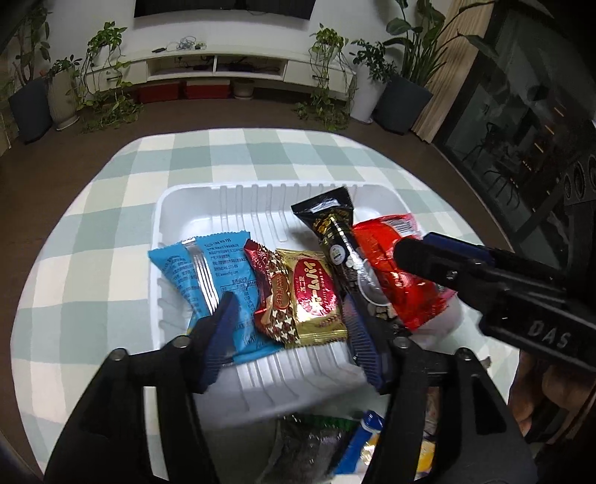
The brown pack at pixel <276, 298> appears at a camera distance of 0.147 m.
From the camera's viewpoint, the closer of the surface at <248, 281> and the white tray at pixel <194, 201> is the surface at <248, 281>.
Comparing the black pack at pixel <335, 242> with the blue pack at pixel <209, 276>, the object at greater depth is the black pack.
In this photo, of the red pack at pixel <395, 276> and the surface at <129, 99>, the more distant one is the surface at <129, 99>.
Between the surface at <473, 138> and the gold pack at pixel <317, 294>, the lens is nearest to the gold pack at pixel <317, 294>.
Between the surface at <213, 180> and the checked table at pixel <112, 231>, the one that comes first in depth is the checked table at pixel <112, 231>.
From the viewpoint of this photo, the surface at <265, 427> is 0.117 m away.
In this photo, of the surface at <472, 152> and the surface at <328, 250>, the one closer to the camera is the surface at <328, 250>.
